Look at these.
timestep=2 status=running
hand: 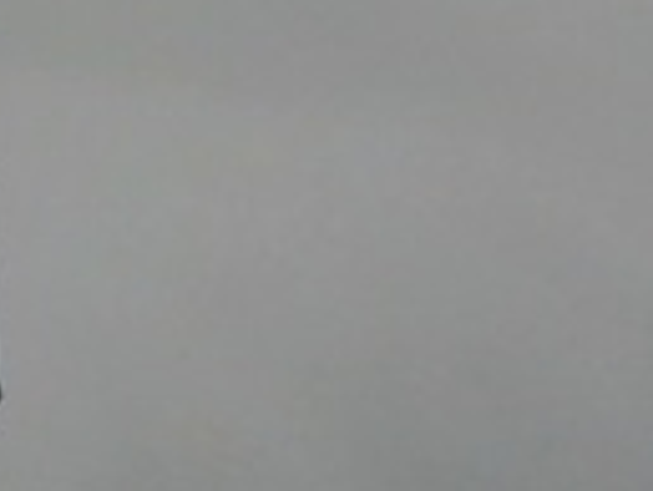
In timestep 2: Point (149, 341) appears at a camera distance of 0.19 meters.
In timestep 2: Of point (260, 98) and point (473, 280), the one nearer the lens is point (473, 280).
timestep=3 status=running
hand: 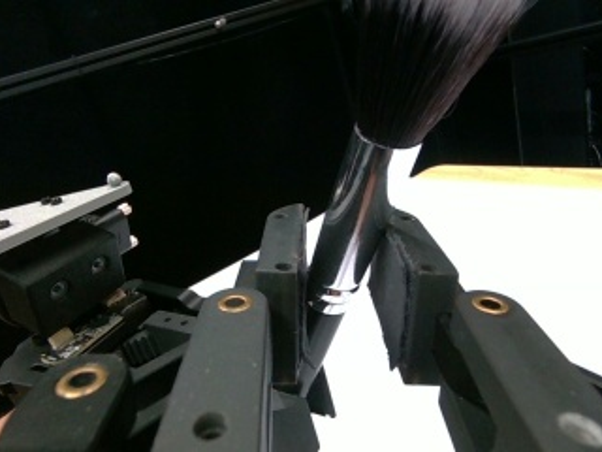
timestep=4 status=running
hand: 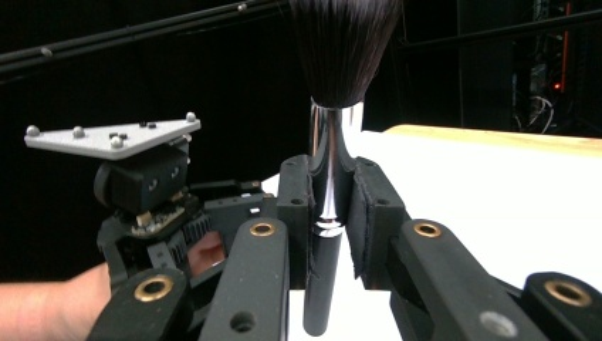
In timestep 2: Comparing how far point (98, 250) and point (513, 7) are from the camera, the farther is point (513, 7).
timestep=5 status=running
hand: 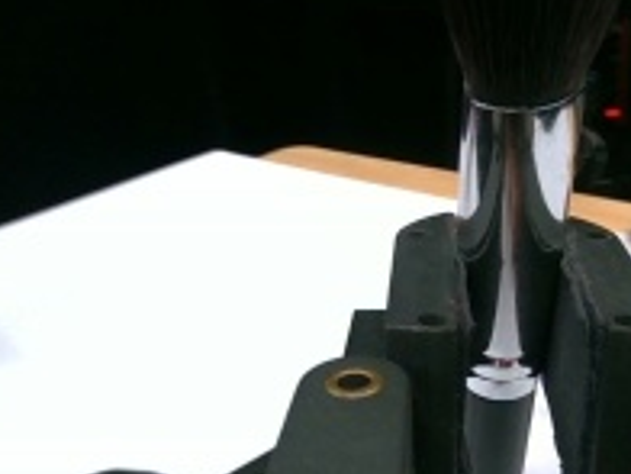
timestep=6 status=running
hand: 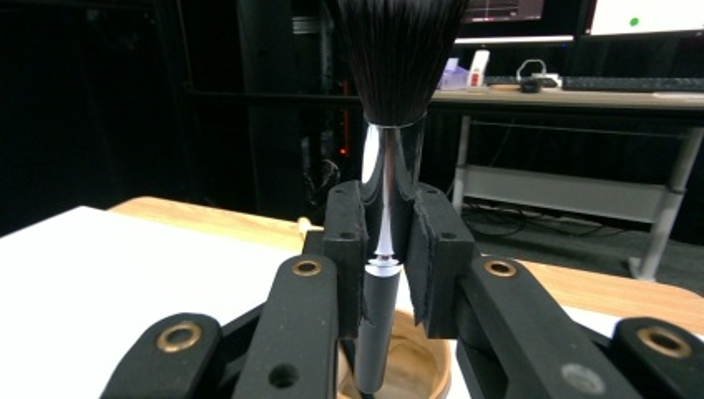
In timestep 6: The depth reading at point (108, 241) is 0.46 meters.
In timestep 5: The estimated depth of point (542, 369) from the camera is 0.09 meters.
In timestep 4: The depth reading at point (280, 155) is 1.26 meters.
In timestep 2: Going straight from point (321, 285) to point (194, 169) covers 0.04 meters.
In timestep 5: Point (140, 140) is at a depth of 1.42 meters.
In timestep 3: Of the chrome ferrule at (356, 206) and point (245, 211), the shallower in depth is the chrome ferrule at (356, 206).
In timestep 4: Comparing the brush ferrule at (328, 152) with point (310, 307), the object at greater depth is point (310, 307).
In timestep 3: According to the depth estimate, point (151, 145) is 1.01 meters from the camera.
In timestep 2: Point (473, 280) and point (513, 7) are 0.08 meters apart.
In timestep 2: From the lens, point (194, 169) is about 0.22 meters away.
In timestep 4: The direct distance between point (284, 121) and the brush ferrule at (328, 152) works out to 1.18 meters.
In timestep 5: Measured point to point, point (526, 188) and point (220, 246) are 0.43 meters apart.
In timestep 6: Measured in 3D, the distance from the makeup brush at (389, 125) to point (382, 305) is 0.05 meters.
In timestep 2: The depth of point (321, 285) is 0.19 meters.
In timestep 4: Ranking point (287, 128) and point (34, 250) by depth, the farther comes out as point (287, 128).
